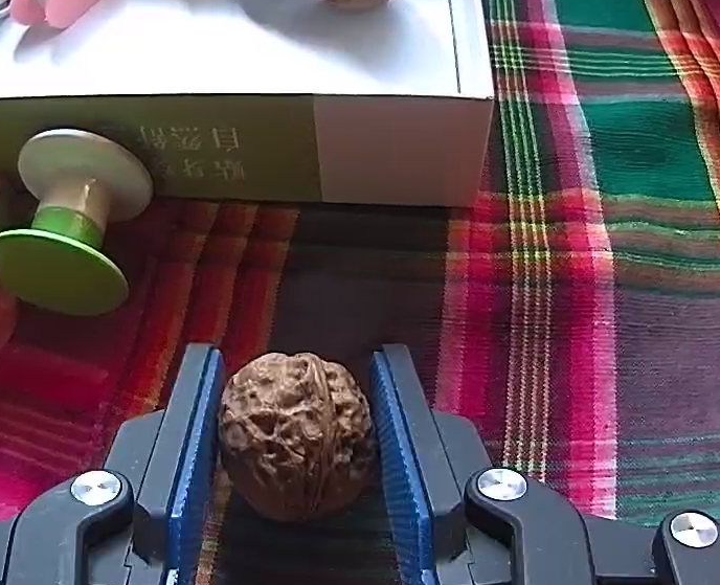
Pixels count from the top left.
<question>The spot at (162, 472) or the spot at (233, 162), which one's closer?</question>
<answer>spot at (162, 472)</answer>
<question>camera to the spot at (211, 329) distance pls
Answer in centimetres.</question>
<answer>14.0</answer>
<question>What's the camera's distance to the spot at (288, 287), in centimetres?</question>
<answer>14.5</answer>
